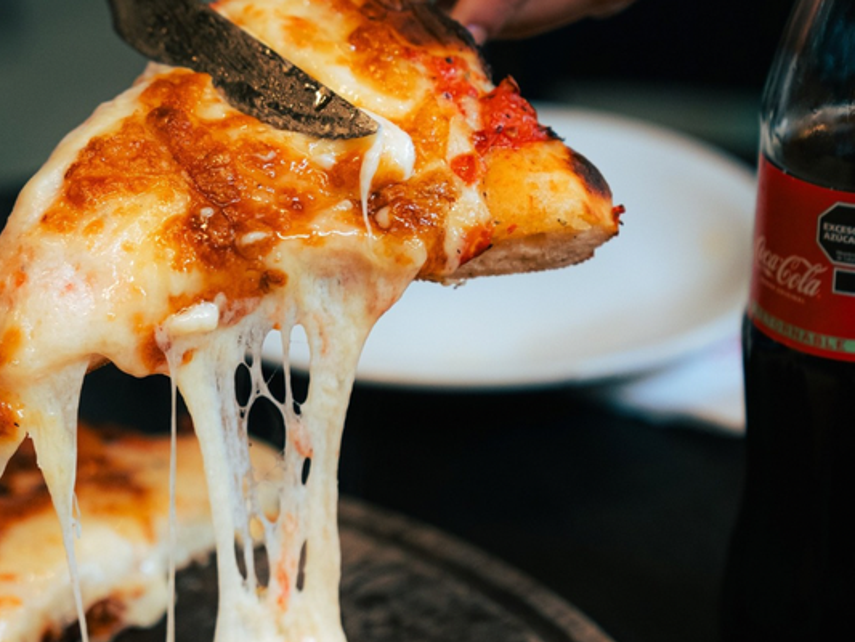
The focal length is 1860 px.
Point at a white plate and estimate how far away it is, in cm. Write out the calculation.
Location: (587, 299)
Edges: (299, 366), (751, 193)
Size in the image = sqrt((751 - 299)**2 + (366 - 193)**2) = 484 px
Physical size ~ 22.0 cm
Depth = focal length * physical size / size in the image = 1860 * 22.0 / 484 = 84.5 cm
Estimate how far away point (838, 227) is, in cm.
58.4
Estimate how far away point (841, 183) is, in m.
0.585
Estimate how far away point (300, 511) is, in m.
0.604
